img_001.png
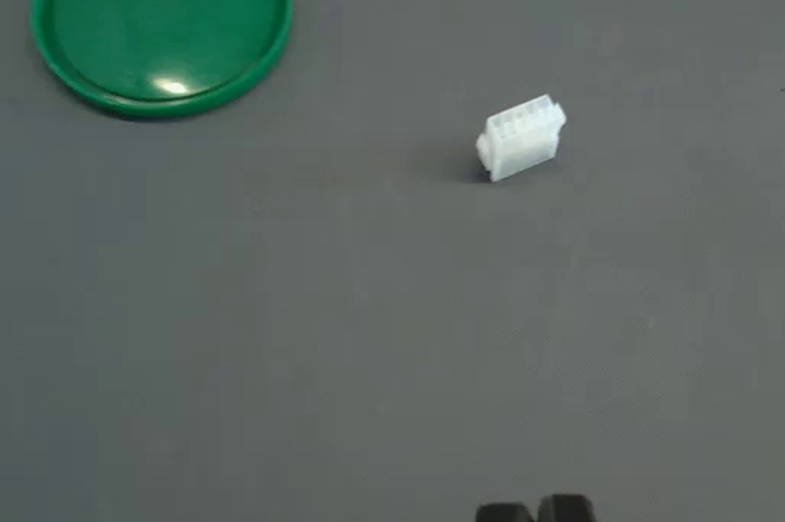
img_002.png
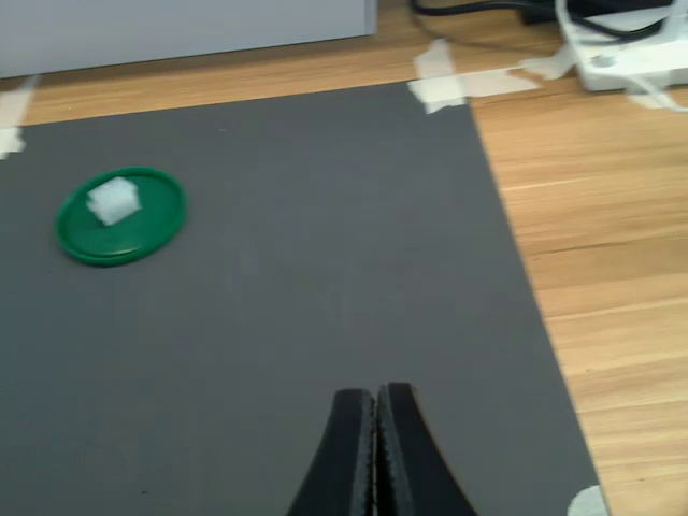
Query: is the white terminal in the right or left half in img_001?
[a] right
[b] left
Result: a
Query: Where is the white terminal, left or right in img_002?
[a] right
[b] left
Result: b
